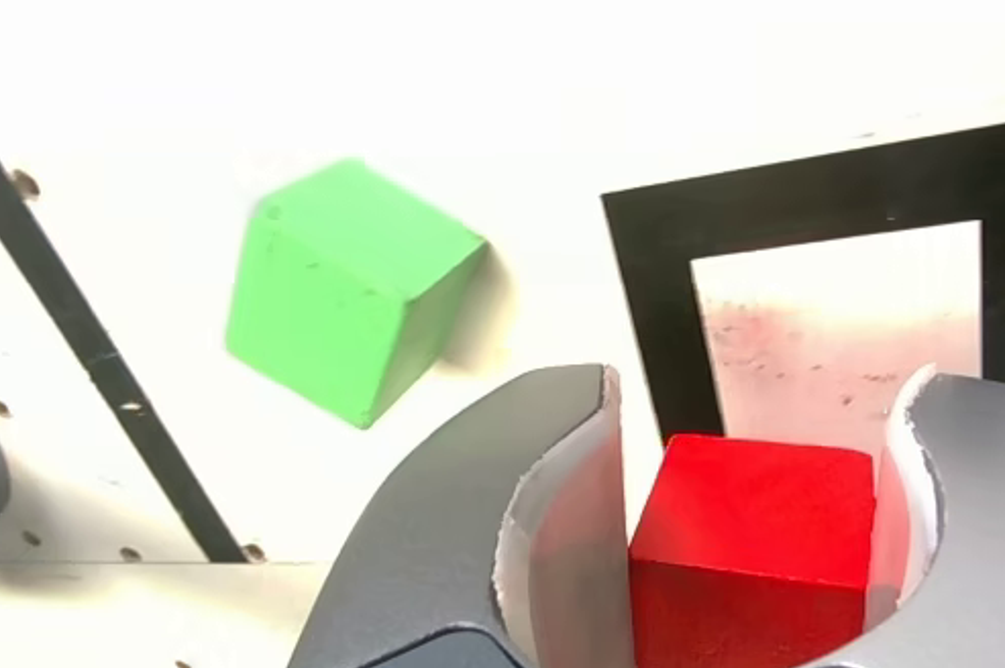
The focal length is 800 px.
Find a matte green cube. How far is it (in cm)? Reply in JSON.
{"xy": [355, 271], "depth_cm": 16.3}
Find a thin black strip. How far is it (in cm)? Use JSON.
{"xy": [192, 495], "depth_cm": 28.1}
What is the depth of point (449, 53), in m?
0.173
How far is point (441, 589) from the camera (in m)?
0.078
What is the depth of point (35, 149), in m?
0.217
